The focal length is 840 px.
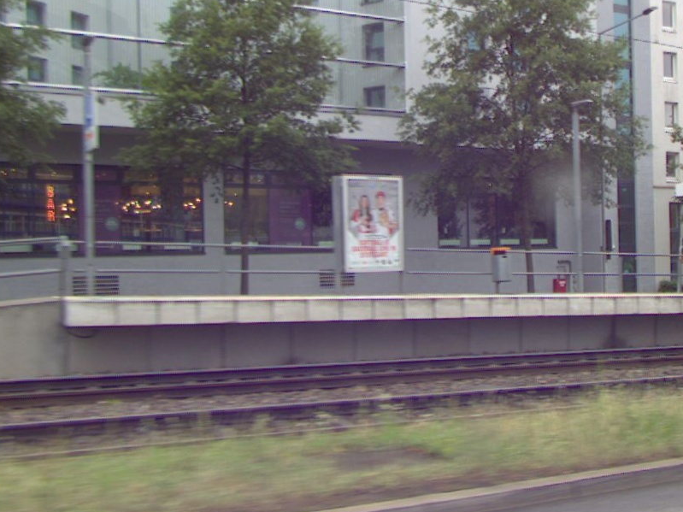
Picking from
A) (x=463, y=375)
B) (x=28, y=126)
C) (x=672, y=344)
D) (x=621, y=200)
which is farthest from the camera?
(x=621, y=200)

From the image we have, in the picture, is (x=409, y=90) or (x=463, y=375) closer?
(x=463, y=375)

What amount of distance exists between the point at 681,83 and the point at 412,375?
1558 inches

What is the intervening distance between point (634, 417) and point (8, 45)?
21092 mm

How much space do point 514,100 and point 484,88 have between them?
8.82m

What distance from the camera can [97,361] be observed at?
13.3 metres

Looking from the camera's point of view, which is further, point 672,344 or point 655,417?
point 672,344

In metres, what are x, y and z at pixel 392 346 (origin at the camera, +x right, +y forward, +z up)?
(0.96, 15.38, -1.60)

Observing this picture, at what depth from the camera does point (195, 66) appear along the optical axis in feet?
87.9

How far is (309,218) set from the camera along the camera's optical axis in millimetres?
38537

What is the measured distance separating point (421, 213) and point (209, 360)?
27.6 meters

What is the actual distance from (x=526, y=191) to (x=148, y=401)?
27612mm

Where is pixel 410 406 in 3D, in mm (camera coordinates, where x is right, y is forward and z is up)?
(817, 9745, -1681)

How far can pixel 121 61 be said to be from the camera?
40.2 m

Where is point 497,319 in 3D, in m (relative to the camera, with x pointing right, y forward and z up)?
(3.08, 16.34, -1.19)

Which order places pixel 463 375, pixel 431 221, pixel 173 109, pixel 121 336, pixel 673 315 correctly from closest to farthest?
pixel 463 375 < pixel 121 336 < pixel 673 315 < pixel 173 109 < pixel 431 221

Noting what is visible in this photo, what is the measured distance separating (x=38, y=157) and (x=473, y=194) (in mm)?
17076

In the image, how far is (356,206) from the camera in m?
17.0

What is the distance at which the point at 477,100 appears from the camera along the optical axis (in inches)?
1329

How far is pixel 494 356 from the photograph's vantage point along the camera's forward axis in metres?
14.5

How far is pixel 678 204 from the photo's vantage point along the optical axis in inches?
1788

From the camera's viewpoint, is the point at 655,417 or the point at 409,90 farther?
the point at 409,90

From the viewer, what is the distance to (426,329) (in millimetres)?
15667
